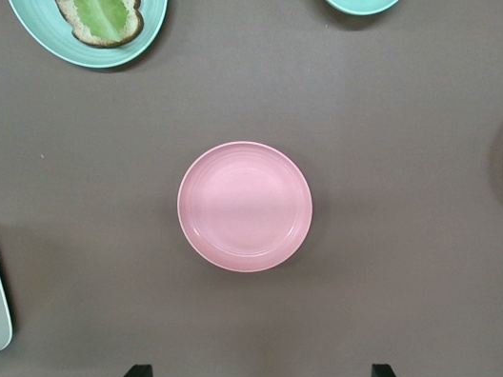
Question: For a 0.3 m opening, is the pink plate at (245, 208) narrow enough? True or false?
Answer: True

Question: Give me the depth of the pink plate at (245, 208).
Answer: About 0.568 m

